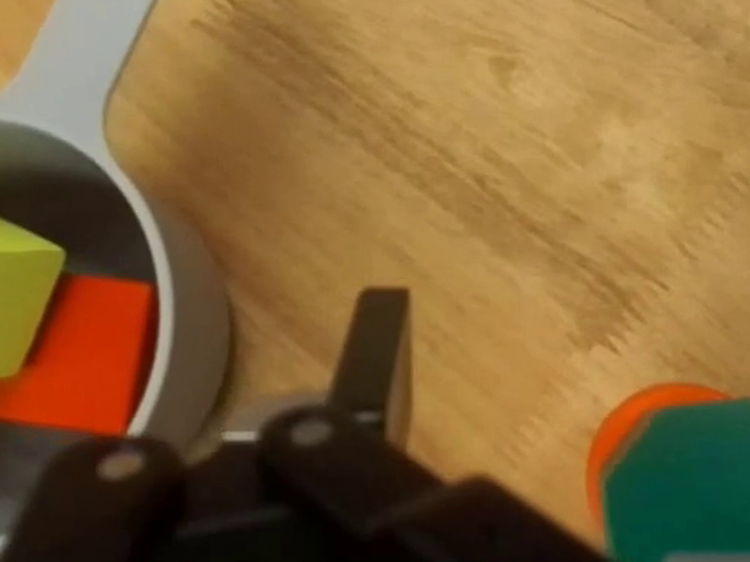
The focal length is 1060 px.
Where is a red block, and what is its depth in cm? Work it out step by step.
Position in the image: (74, 387)
Opposite edges: (59, 427), (81, 277)
Apparent size = √((81 − 59)² + (427 − 277)²) = 152 px
Actual size ≈ 3.2 cm
Depth = focal length × actual size ÷ apparent size = 1060 × 3.2 ÷ 152 = 22.3 cm
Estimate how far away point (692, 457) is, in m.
0.167
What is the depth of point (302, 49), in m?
0.270
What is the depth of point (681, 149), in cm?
25.8
